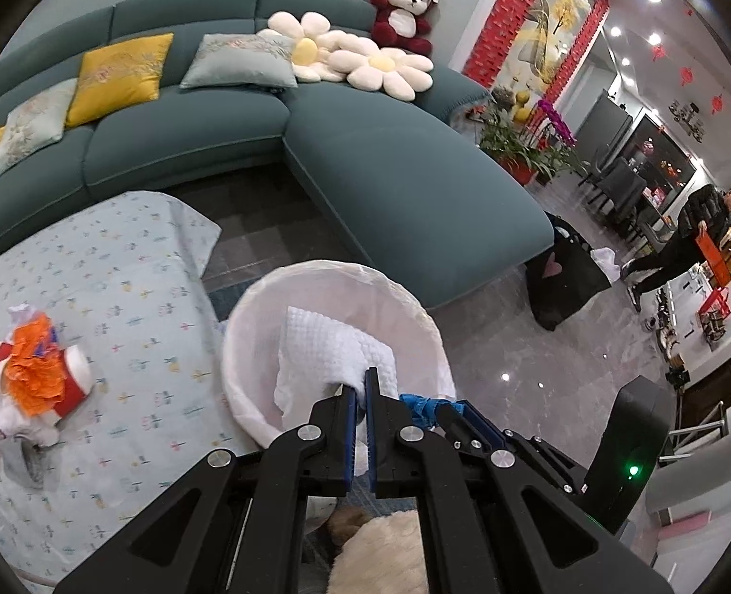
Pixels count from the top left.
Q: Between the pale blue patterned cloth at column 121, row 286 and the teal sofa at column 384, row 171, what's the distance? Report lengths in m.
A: Looks like 0.611 m.
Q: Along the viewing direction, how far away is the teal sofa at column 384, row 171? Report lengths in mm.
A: Its depth is about 676 mm.
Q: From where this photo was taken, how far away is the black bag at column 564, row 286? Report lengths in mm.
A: Somewhere near 1049 mm.
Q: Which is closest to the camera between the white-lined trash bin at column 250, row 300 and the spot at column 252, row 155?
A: The white-lined trash bin at column 250, row 300 is nearer the lens.
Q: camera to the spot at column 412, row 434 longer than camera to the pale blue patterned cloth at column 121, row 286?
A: No.
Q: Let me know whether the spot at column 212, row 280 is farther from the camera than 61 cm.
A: Yes.
